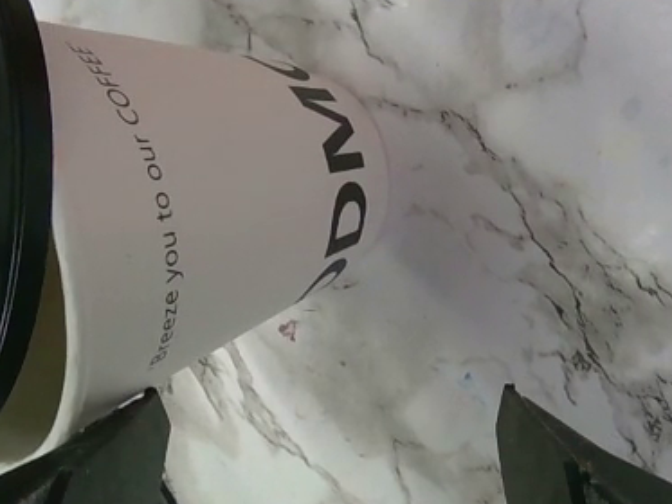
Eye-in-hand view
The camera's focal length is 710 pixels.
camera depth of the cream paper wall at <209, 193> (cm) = 13.0
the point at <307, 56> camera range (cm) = 20.7
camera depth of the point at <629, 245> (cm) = 16.3
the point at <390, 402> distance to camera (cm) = 21.3
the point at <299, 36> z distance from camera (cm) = 20.6
